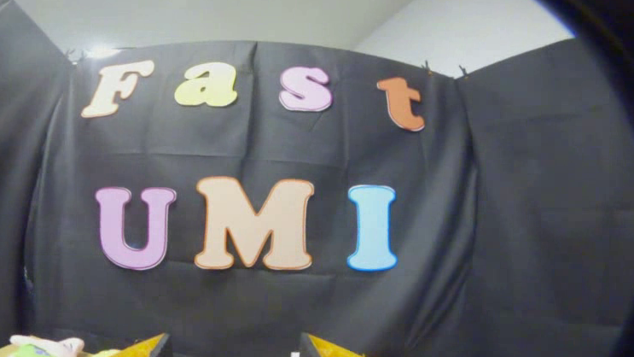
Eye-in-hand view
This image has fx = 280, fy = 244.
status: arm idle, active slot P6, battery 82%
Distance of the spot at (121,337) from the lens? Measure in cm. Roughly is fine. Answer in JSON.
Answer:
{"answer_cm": 64}
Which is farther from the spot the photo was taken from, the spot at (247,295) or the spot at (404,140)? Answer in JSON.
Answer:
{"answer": "spot at (404,140)"}
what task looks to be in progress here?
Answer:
no clear task, just facing a backdrop
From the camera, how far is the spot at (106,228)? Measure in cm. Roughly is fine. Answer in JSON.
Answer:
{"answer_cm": 76}
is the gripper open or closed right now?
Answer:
open
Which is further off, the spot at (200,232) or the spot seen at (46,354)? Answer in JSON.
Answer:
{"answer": "spot at (200,232)"}
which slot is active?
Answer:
The active slot is P6.
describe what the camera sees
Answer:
A black cloth backdrop with colourful letters spelling "Fast UMI", with two yellow and black gripper tips at the bottom edge and some pastel-coloured soft-looking items in the lower left corner.
